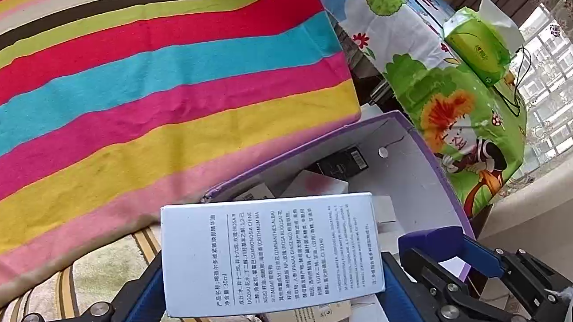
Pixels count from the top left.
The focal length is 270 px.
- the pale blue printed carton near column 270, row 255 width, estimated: 4.1 cm
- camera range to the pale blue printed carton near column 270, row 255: 9.3 cm
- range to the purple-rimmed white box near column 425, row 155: 34.9 cm
